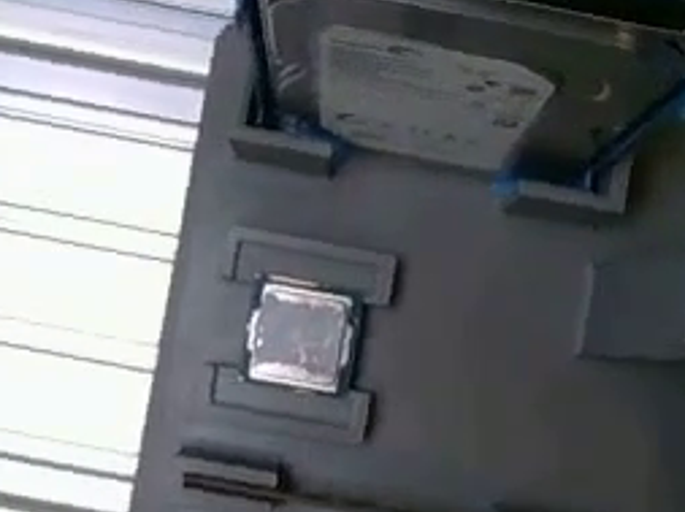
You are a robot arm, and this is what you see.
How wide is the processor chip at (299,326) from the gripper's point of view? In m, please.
0.036

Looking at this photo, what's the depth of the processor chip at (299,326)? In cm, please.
35.8

